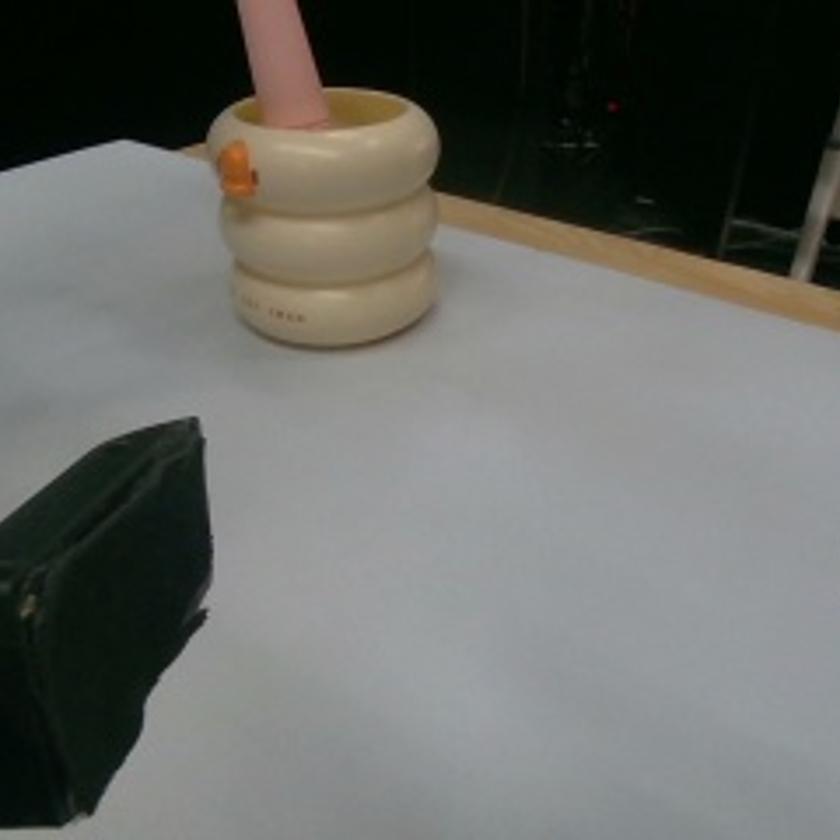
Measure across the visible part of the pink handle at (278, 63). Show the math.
Actual size: about 2.7 cm
Edges: (250, 71), (311, 56)
Apparent size = sqrt((311 - 250)^2 + (71 - 56)^2) = 63 px
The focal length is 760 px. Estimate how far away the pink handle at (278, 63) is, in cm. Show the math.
Depth = focal length * actual size / apparent size = 760 * 2.7 / 63 = 32.6 cm
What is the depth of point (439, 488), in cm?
27.9
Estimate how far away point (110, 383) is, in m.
0.33
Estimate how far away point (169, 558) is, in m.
0.08
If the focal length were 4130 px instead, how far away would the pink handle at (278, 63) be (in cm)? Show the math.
Depth = focal length * actual size / apparent size = 4130 * 2.7 / 63 = 177.0 cm
